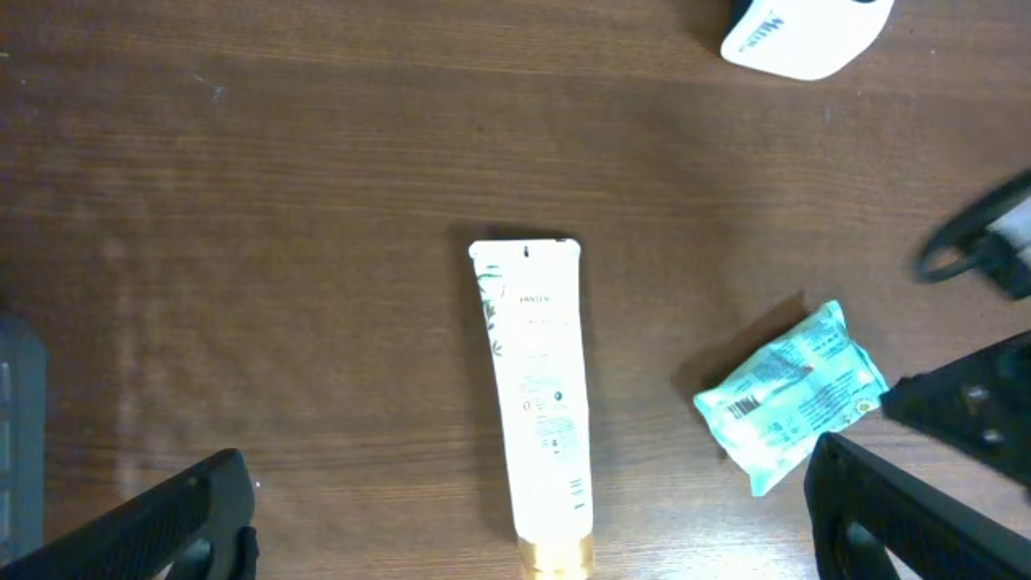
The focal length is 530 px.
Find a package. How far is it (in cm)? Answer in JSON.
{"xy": [807, 385], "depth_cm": 35.4}
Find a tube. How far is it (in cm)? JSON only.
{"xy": [527, 268], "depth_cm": 34.1}
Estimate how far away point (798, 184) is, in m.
0.390
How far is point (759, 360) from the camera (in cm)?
36.8
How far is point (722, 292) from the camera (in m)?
0.380
